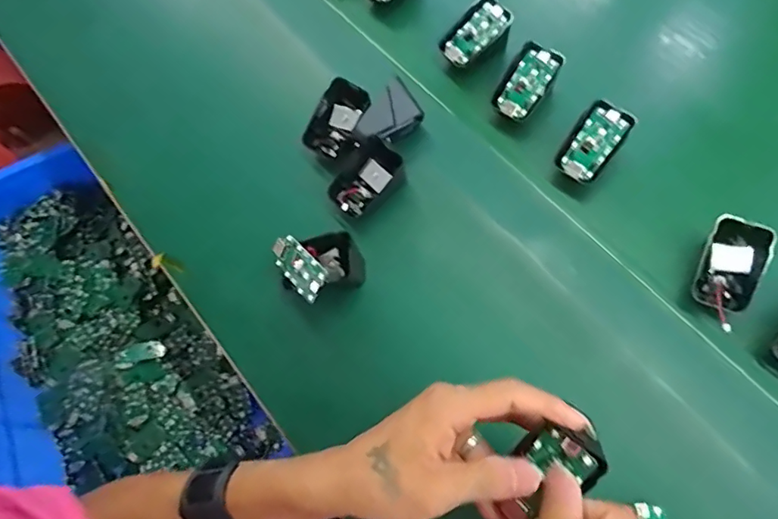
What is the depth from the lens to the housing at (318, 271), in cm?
41.3
